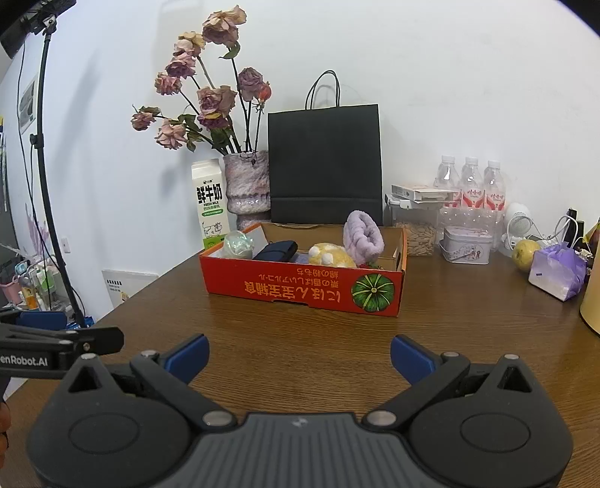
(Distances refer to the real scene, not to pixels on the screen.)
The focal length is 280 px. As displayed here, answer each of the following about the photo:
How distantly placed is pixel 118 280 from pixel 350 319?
1.134m

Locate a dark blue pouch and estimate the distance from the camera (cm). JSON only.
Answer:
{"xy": [278, 250], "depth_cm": 50.6}

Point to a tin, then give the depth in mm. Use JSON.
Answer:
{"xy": [465, 246], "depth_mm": 509}

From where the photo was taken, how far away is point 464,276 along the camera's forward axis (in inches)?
18.45

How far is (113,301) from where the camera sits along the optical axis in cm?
114.9

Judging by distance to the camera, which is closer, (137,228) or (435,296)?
(435,296)

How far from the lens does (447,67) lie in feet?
1.537

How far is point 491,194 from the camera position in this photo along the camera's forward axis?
524 mm

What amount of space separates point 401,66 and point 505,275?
0.533 m

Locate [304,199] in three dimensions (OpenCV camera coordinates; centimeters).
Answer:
(0.7, -15.8, 60.2)

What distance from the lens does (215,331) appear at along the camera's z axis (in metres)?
0.369

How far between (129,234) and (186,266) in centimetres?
55.7

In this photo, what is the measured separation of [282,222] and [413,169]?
346mm

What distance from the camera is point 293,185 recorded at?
23.58 inches

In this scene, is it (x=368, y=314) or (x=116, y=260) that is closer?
(x=368, y=314)

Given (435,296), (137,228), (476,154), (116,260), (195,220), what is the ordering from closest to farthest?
(435,296), (476,154), (195,220), (137,228), (116,260)

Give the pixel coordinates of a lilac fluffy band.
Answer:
(364, 235)

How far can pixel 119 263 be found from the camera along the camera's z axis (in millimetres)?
1036

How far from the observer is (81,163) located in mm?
898

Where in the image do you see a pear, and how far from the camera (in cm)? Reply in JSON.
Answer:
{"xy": [525, 255], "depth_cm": 43.3}

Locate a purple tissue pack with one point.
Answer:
(557, 270)

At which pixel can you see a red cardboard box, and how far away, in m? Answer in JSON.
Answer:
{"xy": [300, 291], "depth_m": 0.404}

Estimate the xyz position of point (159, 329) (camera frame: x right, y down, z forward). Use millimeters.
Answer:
(-215, 88, 378)
